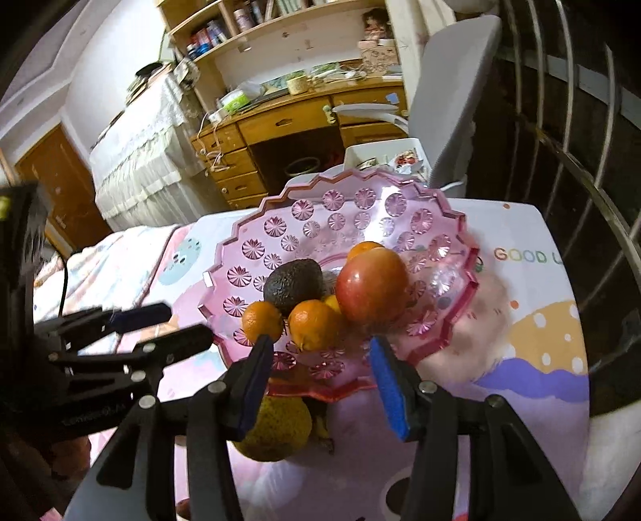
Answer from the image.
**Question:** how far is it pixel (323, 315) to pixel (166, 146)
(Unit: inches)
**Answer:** 58.2 in.

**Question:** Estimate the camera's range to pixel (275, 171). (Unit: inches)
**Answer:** 53.3 in.

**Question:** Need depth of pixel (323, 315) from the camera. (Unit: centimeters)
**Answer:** 19.5 cm.

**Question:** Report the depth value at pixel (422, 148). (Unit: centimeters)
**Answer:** 60.2 cm.

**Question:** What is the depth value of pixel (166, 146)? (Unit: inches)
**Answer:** 41.9 in.

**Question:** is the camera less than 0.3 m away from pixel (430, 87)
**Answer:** No.

